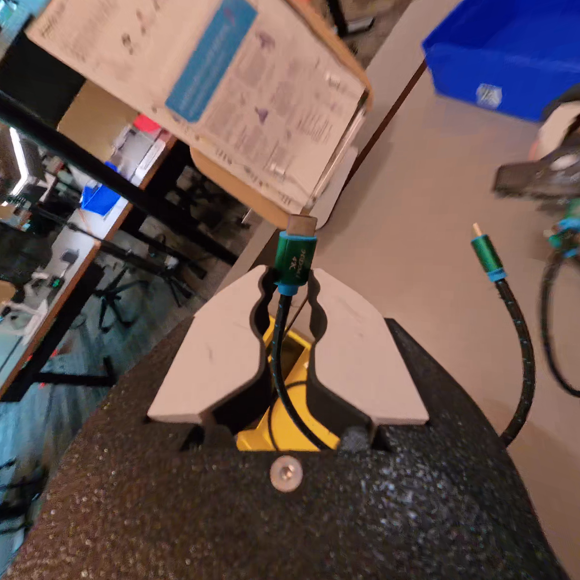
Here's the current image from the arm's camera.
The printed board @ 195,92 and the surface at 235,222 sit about 165.6 cm from each other.
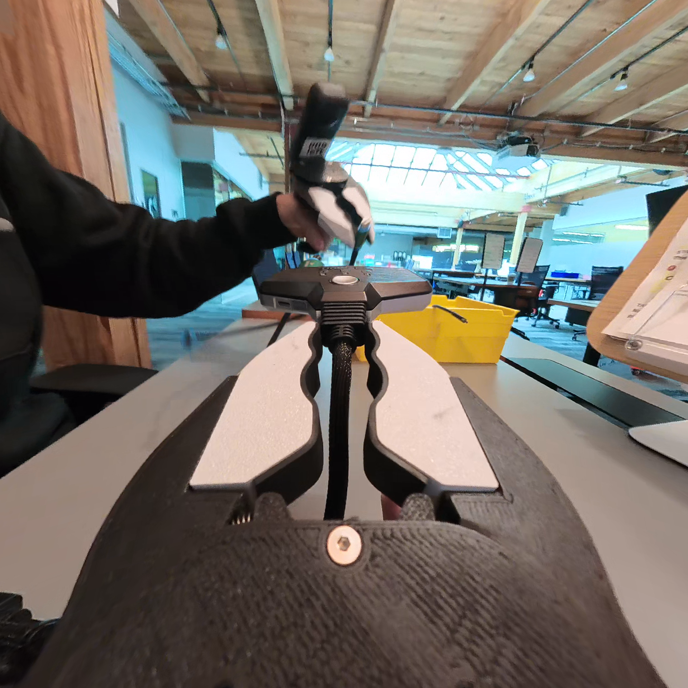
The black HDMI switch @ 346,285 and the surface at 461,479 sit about 11.4 cm from each other.
